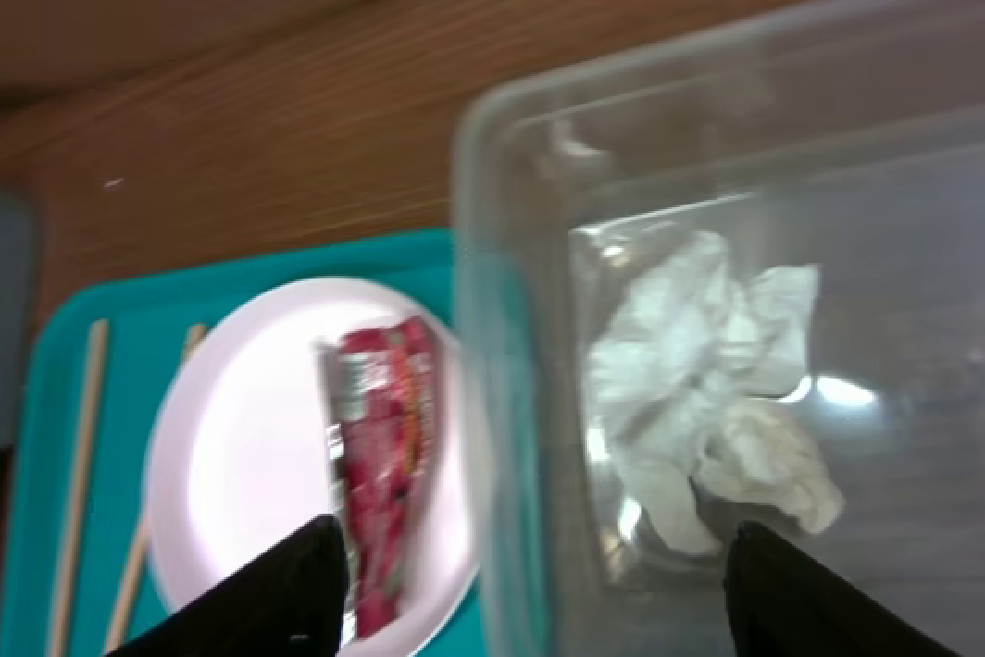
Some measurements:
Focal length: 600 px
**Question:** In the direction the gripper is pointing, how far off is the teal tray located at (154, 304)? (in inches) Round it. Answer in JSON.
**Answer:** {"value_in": 10}

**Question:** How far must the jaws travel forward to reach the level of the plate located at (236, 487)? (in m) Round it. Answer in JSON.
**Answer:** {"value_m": 0.17}

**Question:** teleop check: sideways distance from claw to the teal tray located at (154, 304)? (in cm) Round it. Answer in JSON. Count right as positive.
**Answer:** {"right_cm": -23}

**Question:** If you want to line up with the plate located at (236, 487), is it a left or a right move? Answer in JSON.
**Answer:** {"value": "left"}

